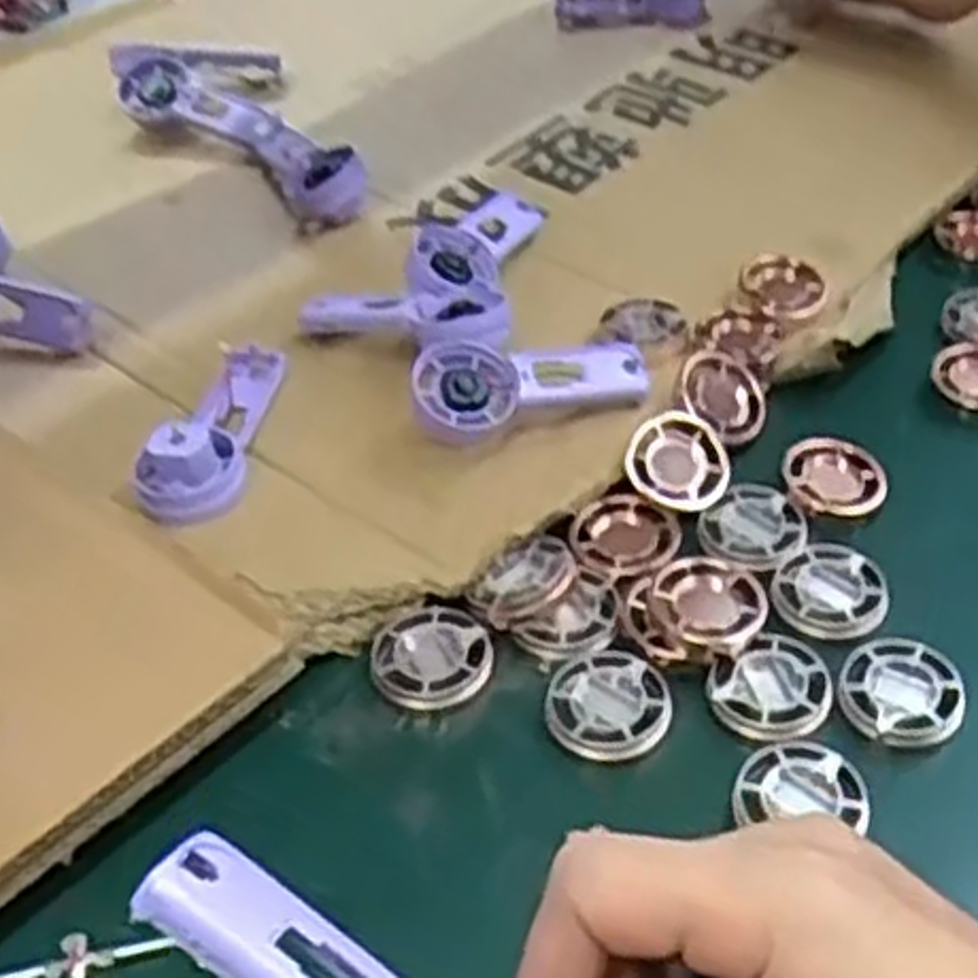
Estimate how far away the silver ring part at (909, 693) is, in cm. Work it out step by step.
Endpoints: (835, 694), (966, 694)
Actual span ≈ 4.2 cm
Span in the image = 966 - 835 = 131 px
Focal length ≈ 1330 px
Depth = focal length * actual span / span in the image = 1330 * 4.2 / 131 = 42.6 cm
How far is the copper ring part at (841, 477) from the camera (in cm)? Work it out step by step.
Endpoints: (781, 476), (888, 476)
Actual span ≈ 4.1 cm
Span in the image = 888 - 781 = 107 px
Depth = focal length * actual span / span in the image = 1330 * 4.1 / 107 = 51.0 cm
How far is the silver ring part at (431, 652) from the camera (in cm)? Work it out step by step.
Endpoints: (368, 657), (495, 656)
Actual span ≈ 4.2 cm
Span in the image = sqrt((495 - 368)^2 + (657 - 656)^2) = 127 px
Depth = focal length * actual span / span in the image = 1330 * 4.2 / 127 = 44.0 cm
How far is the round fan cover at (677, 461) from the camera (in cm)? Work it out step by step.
Endpoints: (623, 461), (731, 461)
Actual span ≈ 4.1 cm
Span in the image = 731 - 623 = 108 px
Depth = focal length * actual span / span in the image = 1330 * 4.1 / 108 = 50.5 cm
